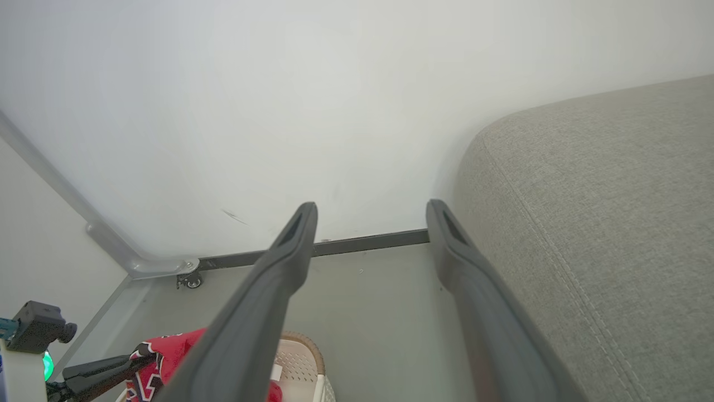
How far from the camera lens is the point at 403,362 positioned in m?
0.48

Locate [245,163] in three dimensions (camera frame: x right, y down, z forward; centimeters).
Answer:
(-22.4, -7.2, 54.4)

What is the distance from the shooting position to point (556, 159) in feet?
0.86

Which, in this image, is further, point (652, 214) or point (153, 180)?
point (153, 180)

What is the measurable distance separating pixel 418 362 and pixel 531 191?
368 mm

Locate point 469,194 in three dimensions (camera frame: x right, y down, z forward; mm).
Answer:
(148, -7, 367)

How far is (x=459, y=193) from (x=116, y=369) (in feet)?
1.52

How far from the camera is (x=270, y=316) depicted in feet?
0.22

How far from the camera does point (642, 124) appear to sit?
10.02 inches

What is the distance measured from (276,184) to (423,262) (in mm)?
370

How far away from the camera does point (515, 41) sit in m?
0.37

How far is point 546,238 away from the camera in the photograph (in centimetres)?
22.2

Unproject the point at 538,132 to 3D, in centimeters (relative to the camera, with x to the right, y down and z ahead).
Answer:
(20.2, -7.6, 30.6)

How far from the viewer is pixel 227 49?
40.9cm

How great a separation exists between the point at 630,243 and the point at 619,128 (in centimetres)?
14.3

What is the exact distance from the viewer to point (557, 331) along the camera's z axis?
0.19m

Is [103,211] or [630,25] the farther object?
[103,211]

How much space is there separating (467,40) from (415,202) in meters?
0.31

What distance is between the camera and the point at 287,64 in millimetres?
419

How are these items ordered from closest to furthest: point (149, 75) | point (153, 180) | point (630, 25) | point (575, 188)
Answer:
1. point (575, 188)
2. point (630, 25)
3. point (149, 75)
4. point (153, 180)

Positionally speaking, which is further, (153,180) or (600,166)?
(153,180)

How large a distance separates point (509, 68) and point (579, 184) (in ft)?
0.81

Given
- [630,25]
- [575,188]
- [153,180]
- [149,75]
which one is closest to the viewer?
[575,188]
